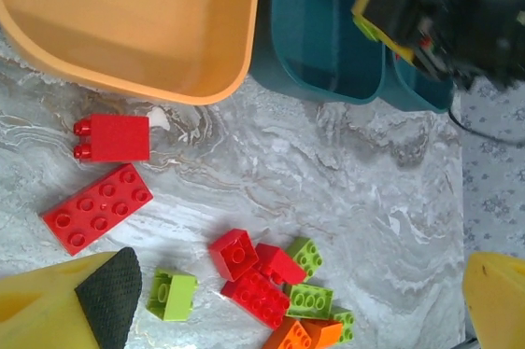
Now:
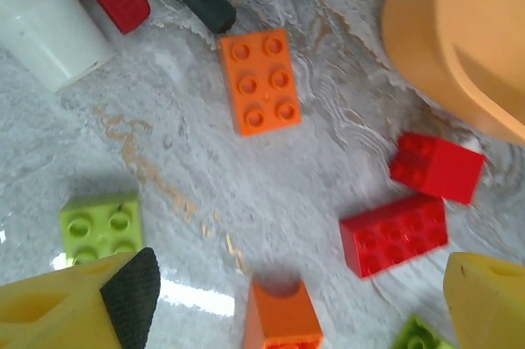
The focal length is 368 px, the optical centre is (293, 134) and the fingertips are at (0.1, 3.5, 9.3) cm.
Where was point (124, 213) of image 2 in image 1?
out of view
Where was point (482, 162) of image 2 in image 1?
[149, 123]
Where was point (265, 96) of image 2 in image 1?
out of view
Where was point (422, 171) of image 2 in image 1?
[89, 146]
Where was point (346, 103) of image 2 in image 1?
[0, 111]
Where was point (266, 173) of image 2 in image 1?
out of view
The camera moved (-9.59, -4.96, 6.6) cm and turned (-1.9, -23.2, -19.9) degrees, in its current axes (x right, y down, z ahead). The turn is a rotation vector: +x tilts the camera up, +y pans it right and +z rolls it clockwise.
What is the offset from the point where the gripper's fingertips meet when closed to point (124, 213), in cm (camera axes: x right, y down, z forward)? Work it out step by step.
Same point in image 1: out of view, so can't triangulate
Estimated depth: about 16.4 cm
Right of the camera = (x - centre x) * depth / focal length = (124 - 293) * 16.4 / 368 = -7.5 cm
Down from the camera = (y - centre y) * depth / focal length = (213 - 134) * 16.4 / 368 = 3.5 cm
Offset = (right, down, depth) - fingertips = (-7.5, 3.5, 16.4) - (0.1, 3.5, 9.3) = (-7.6, 0.0, 7.1) cm
Is that point where the fingertips would close? no
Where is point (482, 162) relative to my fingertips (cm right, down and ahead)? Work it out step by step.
Same point in image 1: (149, 123)
Lens distortion: small
Without the rotation = (149, 123) rotated by (1.9, 23.2, 19.9) degrees = (315, 91)
Parallax in x = 315 - 482 = -167 px
Pixels from centre = 315 - 293 = 22 px
Depth = (focal length * move right - pixels from centre * move ahead) / parallax = (368 * (-9.59) - 22 * 6.6) / (-167) = (-3529.12 - 145.2) / (-167) = -3674.32 / (-167) = 22.0 cm
Right of the camera = (x - centre x) * depth / focal length = (482 - 293) * 22.0 / 368 = 11.3 cm
Down from the camera = (y - centre y) * depth / focal length = (162 - 134) * 22.0 / 368 = 1.7 cm
Offset = (right, down, depth) - fingertips = (11.3, 1.7, 22.0) - (0.1, 3.5, 9.3) = (11.2, -1.8, 12.7) cm
Is that point where the fingertips would close? no
